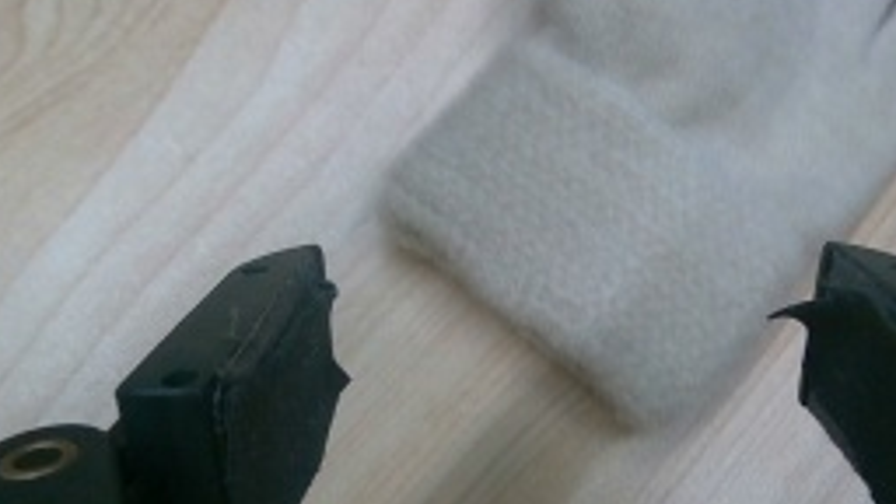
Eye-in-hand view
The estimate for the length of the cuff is 8.0 cm.
